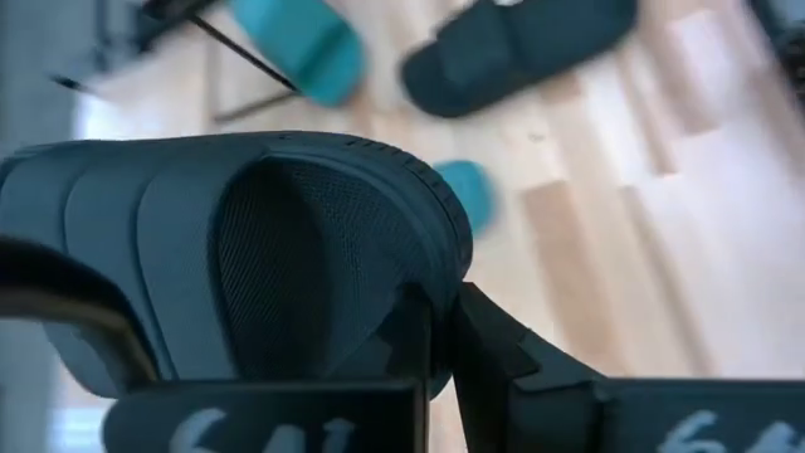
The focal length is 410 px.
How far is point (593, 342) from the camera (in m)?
0.364
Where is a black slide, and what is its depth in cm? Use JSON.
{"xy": [505, 45], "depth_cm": 39.1}
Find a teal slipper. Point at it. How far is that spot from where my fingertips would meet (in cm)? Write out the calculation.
Where the fingertips would meet: pixel (443, 302), depth ≈ 11.0 cm
Teal slipper: pixel (462, 174), depth ≈ 41.0 cm
Ahead = object depth - fingertip depth = 41.0 - 11.0 = 30.0 cm
Right of the fingertips ≈ 4.7 cm
Down from the fingertips ≈ -7.6 cm
Straight-line distance = sqrt(ahead^2 + right^2 + down^2) = sqrt(30.0^2 + 4.7^2 + (-7.6)^2) = 31.3 cm
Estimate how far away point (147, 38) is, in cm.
69.1
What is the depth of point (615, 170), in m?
0.380
